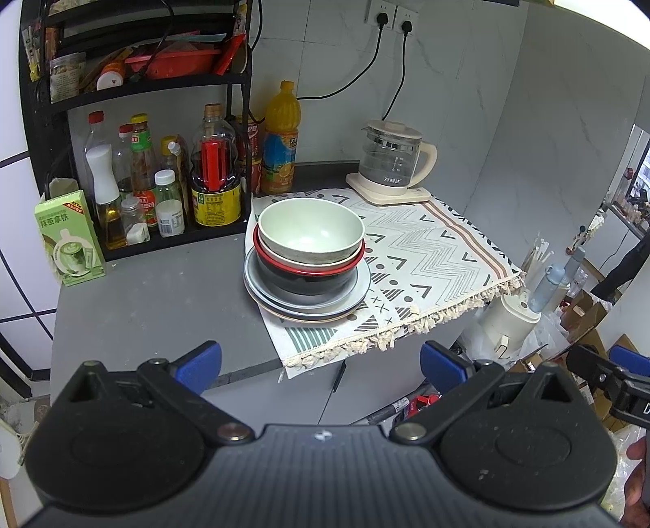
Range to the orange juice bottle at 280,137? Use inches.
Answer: Around 24.1 inches.
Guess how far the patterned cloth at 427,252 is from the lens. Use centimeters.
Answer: Around 62.5 centimeters.
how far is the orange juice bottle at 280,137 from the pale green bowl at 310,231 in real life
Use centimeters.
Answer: Around 27.5 centimeters.
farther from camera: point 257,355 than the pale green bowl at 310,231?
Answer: No.
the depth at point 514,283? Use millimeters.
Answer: Around 631 millimeters.
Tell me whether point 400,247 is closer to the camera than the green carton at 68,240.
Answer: No.
